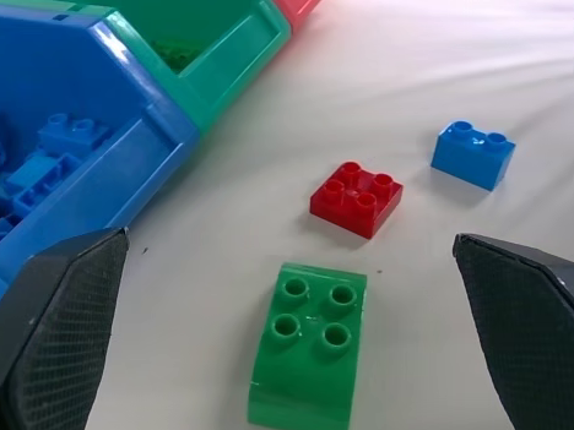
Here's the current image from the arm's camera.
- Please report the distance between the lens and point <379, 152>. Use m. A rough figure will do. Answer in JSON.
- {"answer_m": 0.27}
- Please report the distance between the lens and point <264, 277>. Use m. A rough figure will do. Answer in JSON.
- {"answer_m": 0.21}
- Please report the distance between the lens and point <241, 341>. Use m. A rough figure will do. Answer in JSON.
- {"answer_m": 0.19}
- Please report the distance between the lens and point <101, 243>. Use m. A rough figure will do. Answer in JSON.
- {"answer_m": 0.08}
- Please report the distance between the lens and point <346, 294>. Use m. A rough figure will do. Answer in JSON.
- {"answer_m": 0.17}
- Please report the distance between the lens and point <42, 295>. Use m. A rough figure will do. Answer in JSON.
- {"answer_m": 0.07}
